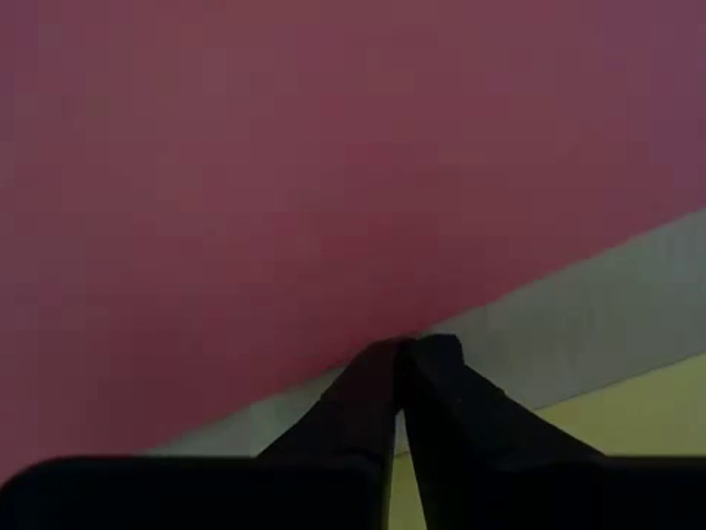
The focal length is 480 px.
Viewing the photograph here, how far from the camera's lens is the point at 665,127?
100 millimetres

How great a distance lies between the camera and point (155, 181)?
10.3 cm

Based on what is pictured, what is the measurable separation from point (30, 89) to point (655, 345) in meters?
0.15

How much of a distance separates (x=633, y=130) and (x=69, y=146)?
120 mm

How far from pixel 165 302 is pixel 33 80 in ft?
0.18

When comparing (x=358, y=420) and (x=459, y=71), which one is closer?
(x=358, y=420)

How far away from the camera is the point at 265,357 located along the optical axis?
10.7 centimetres

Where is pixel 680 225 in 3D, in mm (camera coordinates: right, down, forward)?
(69, -8, 102)

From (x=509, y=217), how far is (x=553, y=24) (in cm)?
4.0

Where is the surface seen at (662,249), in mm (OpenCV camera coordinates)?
(66, -3, 102)

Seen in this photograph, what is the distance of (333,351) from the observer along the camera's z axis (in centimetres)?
10.7

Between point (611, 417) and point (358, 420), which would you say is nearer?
point (358, 420)

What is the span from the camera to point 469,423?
0.06 m

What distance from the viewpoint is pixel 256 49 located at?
0.325 feet

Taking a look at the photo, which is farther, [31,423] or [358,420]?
[31,423]

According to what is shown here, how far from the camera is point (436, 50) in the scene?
0.324 ft

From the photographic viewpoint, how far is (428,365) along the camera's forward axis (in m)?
0.08
